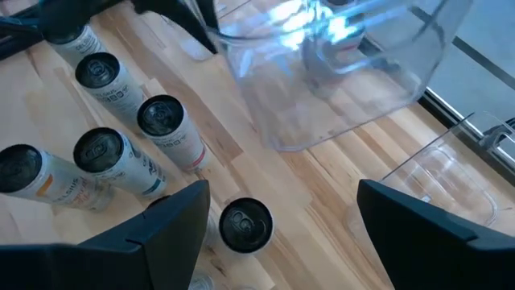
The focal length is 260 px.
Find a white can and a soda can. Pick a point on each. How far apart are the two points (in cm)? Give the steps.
White can: at (77, 44), depth ≈ 34.6 cm
Soda can: at (166, 126), depth ≈ 30.1 cm
Difference across the image ≈ 17.8 cm
Depth difference = 34.6 - 30.1 = 4.5 cm
Straight-line distance = √(difference across the image² + depth difference²) = √(17.8² + 4.5²) = 18.4 cm
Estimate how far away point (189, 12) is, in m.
0.208
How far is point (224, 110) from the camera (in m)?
0.481
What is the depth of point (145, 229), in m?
0.064
